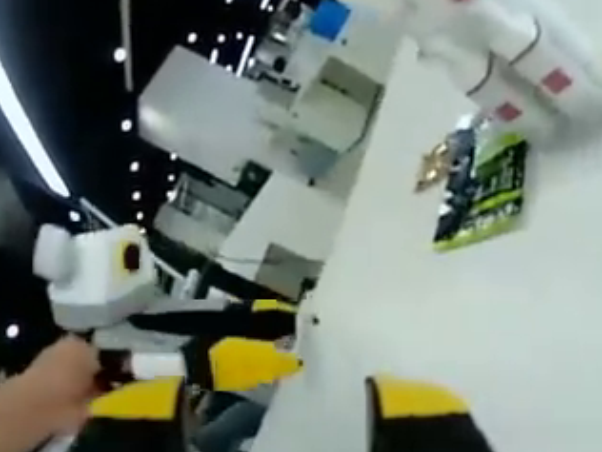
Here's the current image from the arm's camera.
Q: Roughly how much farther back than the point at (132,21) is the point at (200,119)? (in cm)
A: Approx. 86 cm.
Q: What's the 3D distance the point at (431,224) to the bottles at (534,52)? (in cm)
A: Approx. 22 cm.
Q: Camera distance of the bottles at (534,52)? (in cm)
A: Approx. 18 cm.
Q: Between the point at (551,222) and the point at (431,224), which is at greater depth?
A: The point at (431,224).
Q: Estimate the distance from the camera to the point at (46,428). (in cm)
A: Approx. 23 cm.
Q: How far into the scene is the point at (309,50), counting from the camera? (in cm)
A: Approx. 320 cm.
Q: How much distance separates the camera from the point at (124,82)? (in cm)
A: Approx. 409 cm.
